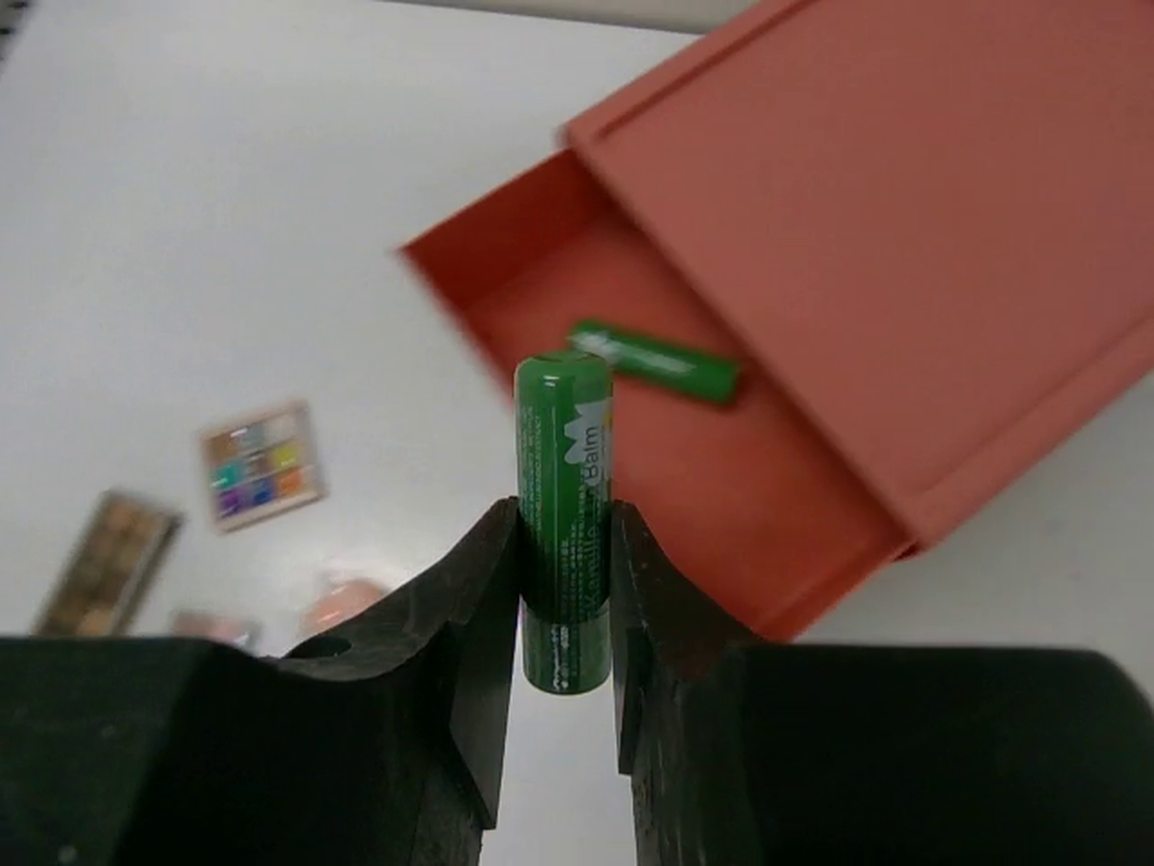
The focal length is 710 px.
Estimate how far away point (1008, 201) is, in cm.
23.1
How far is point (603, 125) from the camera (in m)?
0.250
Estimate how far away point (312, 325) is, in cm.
48.8
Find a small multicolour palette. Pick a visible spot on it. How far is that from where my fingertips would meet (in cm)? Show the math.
Where the fingertips would meet: pixel (565, 519), depth ≈ 14.9 cm
Small multicolour palette: pixel (262, 468), depth ≈ 45.5 cm
Ahead = object depth - fingertip depth = 45.5 - 14.9 = 30.6 cm
Right of the fingertips ≈ -20.8 cm
Down from the fingertips ≈ 0.7 cm
Total distance = √(ahead² + right² + down²) = √(30.6² + (-20.8)² + 0.7²) = 37.0 cm
